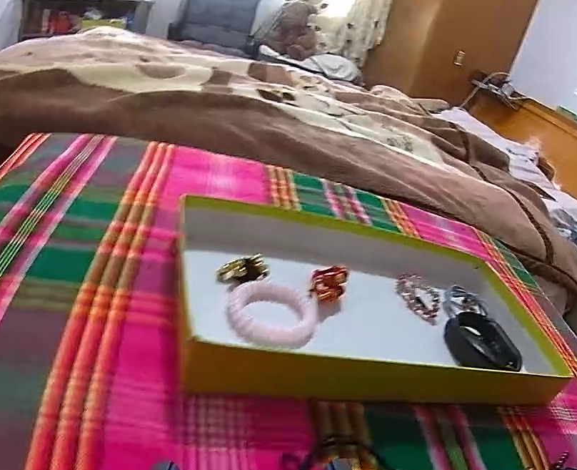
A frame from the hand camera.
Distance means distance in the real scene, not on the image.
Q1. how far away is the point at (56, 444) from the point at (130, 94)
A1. 0.760m.

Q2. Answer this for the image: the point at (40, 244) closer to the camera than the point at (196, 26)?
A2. Yes.

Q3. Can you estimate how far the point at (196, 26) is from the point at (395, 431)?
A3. 2.861m.

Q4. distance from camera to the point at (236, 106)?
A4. 0.924m.

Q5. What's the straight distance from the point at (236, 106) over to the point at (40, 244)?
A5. 0.725m.

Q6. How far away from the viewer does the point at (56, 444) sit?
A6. 0.145m.

